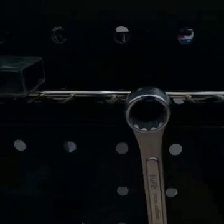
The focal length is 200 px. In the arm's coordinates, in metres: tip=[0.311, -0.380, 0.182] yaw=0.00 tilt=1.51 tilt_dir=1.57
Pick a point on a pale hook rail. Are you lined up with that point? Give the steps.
Pale hook rail: pixel (201, 93)
Where the gripper would land if it went straight down: (148, 147)
Error right in the picture ≈ 0.026 m
Error up in the picture ≈ 0.000 m
Picture right, in the arm's axes = (cos(yaw), sin(yaw)) = (cos(0.00), sin(0.00)) = (1.000, 0.000)
Picture up, in the arm's axes = (-sin(yaw), cos(yaw)) = (0.000, 1.000)
Move = error right × picture right + error up × picture up = 0.026 × (1.000, 0.000) + 0.000 × (0.000, 1.000) = (0.026, 0.000) m
Target = tip + move = (0.311, -0.380) + (0.026, 0.000) = (0.337, -0.380) m
Length of the move = √(0.026² + 0.000²) = 0.026 m
Lined up (within 0.02 m)? 0.026 ≥ 0.02, so no
